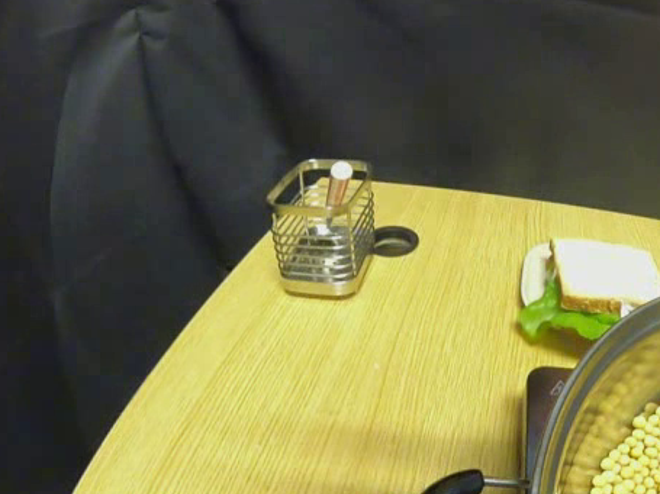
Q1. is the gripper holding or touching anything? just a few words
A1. no gripper visible, nothing held

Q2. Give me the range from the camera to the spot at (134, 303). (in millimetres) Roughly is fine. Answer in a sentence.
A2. The camera sees the spot at (134, 303) at a depth of 690 millimeters.

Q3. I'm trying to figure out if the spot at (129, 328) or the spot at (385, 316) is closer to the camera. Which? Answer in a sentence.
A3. Of the spot at (129, 328) and the spot at (385, 316), nearest the camera position is the spot at (385, 316).

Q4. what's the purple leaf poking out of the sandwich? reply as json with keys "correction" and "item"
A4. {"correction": "the leaf is green, not purple", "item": "looks like lettuce"}

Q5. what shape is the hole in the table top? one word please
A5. round

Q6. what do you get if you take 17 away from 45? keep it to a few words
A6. 28

